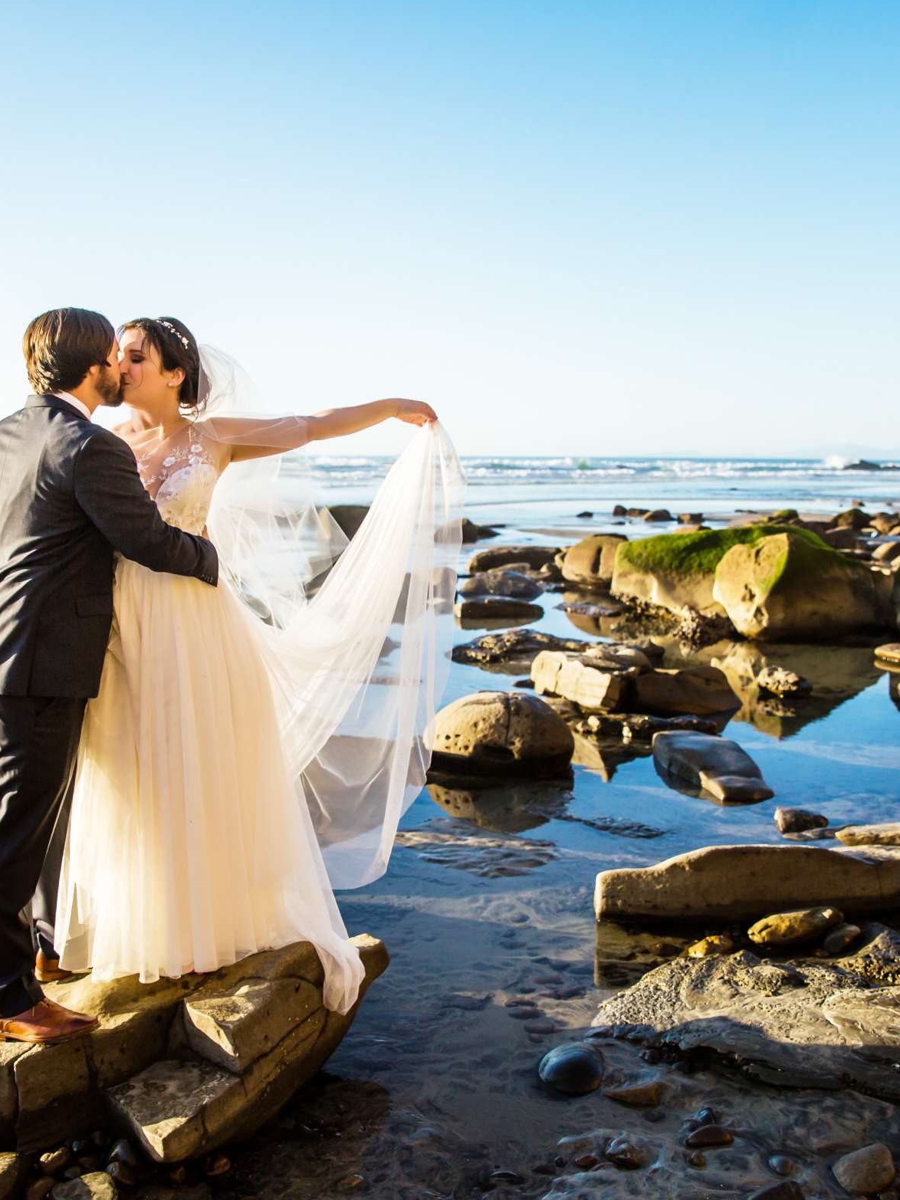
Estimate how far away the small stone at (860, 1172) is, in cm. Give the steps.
Opposite edges: (837, 1181), (893, 1157)
Real span: about 20.4 cm
Span in the image = sqrt((893 - 837)^2 + (1181 - 1157)^2) = 61 px
Focal length: about 1040 px
Depth = focal length * real span / span in the image = 1040 * 20.4 / 61 = 347.8 cm
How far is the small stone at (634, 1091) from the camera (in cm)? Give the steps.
Opposite edges: (602, 1093), (666, 1088)
Real span: about 24.5 cm
Span in the image = sqrt((666 - 602)^2 + (1093 - 1088)^2) = 64 px
Depth = focal length * real span / span in the image = 1040 * 24.5 / 64 = 398.1 cm
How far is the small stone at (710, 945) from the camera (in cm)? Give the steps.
Opposite edges: (682, 953), (737, 945)
Real span: about 28.1 cm
Span in the image = sqrt((737 - 682)^2 + (953 - 945)^2) = 56 px
Depth = focal length * real span / span in the image = 1040 * 28.1 / 56 = 521.9 cm
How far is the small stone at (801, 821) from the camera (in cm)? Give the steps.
Opposite edges: (774, 824), (828, 818)
Real span: about 36.4 cm
Span in the image = sqrt((828 - 774)^2 + (824 - 818)^2) = 54 px
Depth = focal length * real span / span in the image = 1040 * 36.4 / 54 = 701.0 cm
